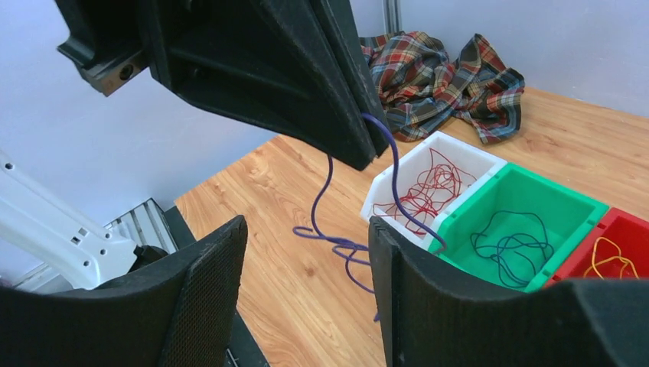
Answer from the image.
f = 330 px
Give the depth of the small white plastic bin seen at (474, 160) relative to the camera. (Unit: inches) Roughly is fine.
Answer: 19 in
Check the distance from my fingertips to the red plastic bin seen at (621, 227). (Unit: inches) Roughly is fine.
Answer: 16 in
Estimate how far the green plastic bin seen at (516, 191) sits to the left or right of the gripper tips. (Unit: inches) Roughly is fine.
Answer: 11 in to the right
